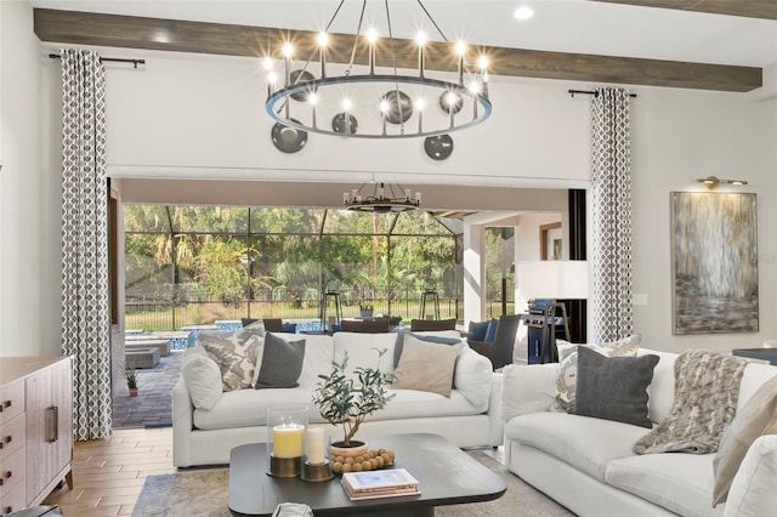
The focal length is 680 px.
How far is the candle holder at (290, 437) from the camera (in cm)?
319.7
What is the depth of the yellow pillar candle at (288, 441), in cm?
318.9
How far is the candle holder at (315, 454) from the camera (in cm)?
314.1
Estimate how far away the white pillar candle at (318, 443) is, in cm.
314.8
